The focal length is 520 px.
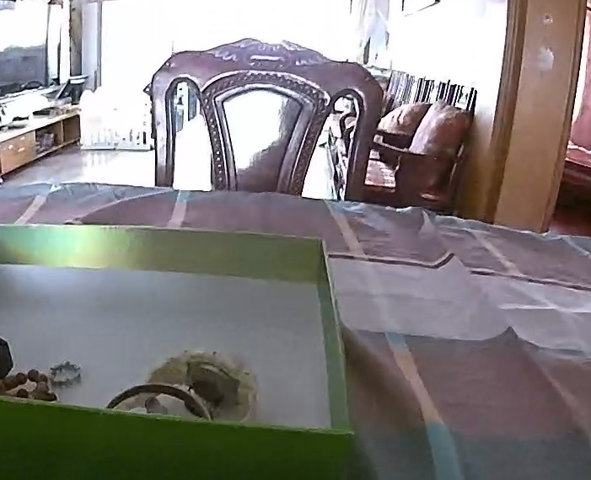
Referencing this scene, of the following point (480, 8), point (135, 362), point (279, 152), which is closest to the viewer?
point (135, 362)

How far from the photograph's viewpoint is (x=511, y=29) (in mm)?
1940

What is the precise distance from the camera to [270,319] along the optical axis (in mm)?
387

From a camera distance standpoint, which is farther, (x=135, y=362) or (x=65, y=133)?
(x=65, y=133)

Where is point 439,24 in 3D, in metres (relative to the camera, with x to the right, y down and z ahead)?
(1.032, -1.560, 3.370)

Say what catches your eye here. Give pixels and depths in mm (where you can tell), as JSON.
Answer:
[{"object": "dark bangle", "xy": [160, 398]}, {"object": "small ring", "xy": [65, 371]}, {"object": "pale bracelet", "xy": [206, 376]}, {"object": "brown bead bracelet", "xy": [21, 388]}, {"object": "wooden chair", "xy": [265, 123], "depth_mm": 1009}, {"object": "green box", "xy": [101, 456], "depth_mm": 185}]

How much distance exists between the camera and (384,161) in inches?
120.36

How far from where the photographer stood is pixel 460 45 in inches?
112.30

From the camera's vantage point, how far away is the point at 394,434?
292 mm

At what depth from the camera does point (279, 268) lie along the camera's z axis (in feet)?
1.236

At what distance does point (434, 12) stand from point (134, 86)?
10.797 feet

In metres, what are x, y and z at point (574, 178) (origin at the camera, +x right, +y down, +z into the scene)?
(2.189, -0.591, 3.673)

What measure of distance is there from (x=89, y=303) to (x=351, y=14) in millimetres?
5612

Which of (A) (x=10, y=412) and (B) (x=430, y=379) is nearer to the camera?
(A) (x=10, y=412)

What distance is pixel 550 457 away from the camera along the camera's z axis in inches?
10.96

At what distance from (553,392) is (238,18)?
5631 mm

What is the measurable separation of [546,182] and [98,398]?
222.8 cm

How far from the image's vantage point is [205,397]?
288 mm
